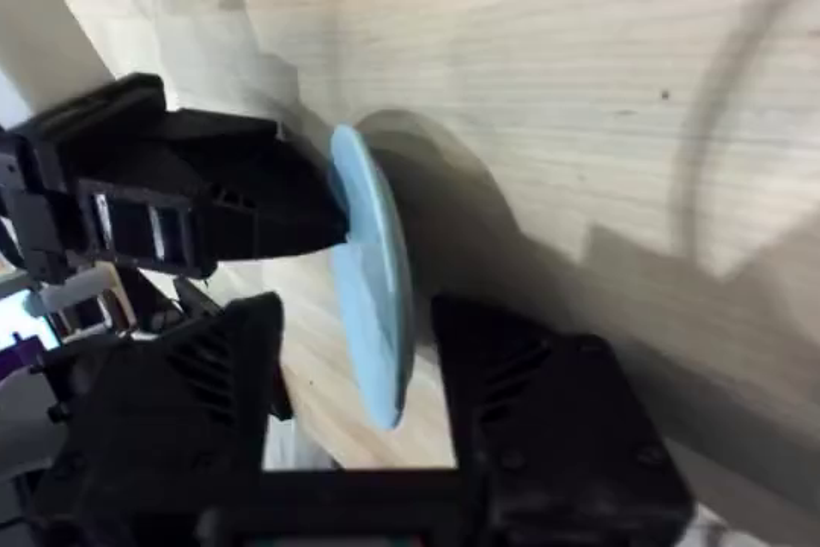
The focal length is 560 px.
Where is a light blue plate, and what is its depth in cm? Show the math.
Location: (365, 190)
Edge pixels: (349, 128), (395, 425)
Size in the image = √((395 - 349)² + (425 - 128)²) = 301 px
Actual size ≈ 10.0 cm
Depth = focal length × actual size / size in the image = 560 × 10.0 / 301 = 18.6 cm
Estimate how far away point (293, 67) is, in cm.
24.1
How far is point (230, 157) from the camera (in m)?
0.249
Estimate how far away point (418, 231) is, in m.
0.218
